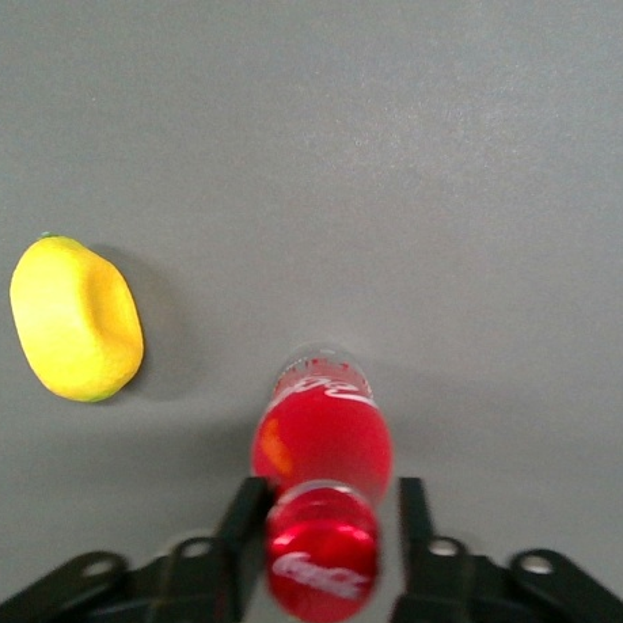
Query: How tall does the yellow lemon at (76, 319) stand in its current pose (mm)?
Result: 53 millimeters
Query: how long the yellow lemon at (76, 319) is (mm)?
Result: 81 millimeters
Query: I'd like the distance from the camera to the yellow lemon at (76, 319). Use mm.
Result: 236 millimeters
